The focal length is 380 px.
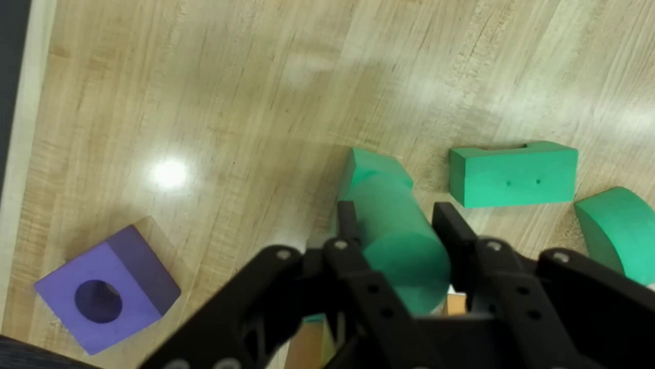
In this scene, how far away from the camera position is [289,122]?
0.976 ft

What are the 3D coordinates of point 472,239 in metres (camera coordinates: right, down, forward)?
(0.051, 0.019, 0.133)

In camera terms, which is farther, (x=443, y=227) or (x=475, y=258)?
(x=443, y=227)

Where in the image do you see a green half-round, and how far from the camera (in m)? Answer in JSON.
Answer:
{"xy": [619, 233], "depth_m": 0.269}

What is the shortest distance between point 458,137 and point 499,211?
71 mm

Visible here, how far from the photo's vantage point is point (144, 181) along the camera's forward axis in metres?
0.32

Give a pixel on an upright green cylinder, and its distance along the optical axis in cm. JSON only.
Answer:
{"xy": [404, 256], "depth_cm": 14.0}

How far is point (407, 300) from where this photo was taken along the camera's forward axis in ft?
0.47

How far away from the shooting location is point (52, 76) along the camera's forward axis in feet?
0.97

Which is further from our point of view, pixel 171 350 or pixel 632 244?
pixel 632 244

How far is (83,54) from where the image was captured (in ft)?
0.96

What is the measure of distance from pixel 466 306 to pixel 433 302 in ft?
0.04

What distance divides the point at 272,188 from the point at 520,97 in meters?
0.20

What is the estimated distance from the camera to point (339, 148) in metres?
0.30

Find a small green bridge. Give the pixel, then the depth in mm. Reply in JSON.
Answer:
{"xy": [517, 177], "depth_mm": 260}

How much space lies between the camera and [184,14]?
0.925ft

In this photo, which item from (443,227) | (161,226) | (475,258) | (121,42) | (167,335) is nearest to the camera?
(475,258)

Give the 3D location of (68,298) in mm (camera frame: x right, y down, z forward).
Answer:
(-207, 91, 299)

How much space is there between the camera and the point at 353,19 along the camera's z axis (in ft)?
0.91

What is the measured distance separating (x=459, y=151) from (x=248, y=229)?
0.18m
